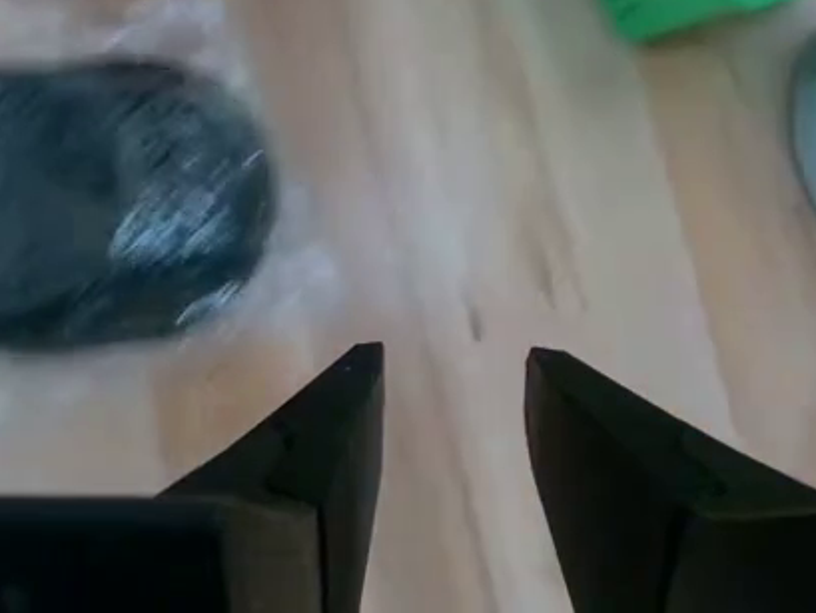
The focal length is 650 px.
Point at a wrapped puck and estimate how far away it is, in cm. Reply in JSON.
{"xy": [64, 196], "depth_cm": 15.9}
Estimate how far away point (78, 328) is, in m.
0.159
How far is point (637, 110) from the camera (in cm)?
21.9
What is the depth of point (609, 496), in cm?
7.3
